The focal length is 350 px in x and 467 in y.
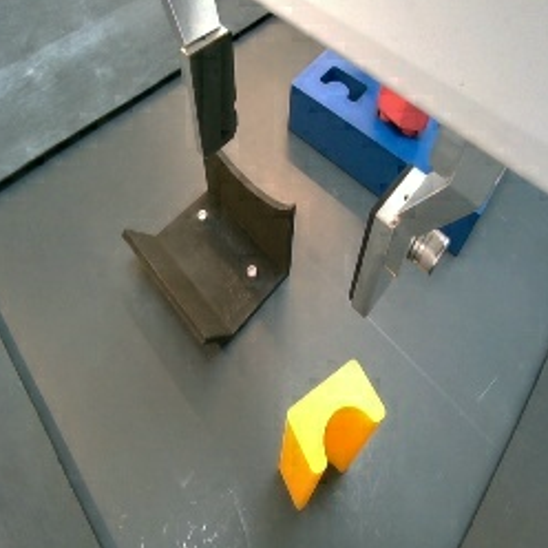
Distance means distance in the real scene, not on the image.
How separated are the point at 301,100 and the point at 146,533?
1.160 feet

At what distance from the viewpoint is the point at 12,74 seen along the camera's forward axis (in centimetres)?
37.9

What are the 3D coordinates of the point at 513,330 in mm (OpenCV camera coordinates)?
(224, 40, 324)

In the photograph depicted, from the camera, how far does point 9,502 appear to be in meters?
0.219

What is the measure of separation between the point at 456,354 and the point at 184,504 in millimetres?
249

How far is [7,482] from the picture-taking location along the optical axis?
0.739ft

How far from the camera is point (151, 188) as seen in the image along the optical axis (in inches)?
15.33

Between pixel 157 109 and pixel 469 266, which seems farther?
pixel 157 109

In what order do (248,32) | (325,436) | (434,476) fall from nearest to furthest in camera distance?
(325,436) < (434,476) < (248,32)

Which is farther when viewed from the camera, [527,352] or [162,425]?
[527,352]

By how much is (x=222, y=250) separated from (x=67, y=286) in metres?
0.153

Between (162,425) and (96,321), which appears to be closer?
(162,425)

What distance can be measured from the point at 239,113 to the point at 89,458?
33.9 centimetres

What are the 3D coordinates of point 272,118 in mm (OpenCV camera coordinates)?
(-2, -153, 449)

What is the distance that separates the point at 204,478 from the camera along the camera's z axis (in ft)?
0.858

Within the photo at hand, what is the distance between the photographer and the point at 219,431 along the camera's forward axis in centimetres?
27.7

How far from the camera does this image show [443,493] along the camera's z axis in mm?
262

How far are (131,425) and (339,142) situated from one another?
30.2 centimetres

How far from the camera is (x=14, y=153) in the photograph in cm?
38.4

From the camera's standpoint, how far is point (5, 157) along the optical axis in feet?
1.248

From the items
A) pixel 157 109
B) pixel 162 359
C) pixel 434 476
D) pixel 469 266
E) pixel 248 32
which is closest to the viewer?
pixel 434 476

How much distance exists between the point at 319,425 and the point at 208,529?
124 millimetres

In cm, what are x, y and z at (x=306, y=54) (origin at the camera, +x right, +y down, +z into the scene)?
(4.8, -24.8, 51.5)
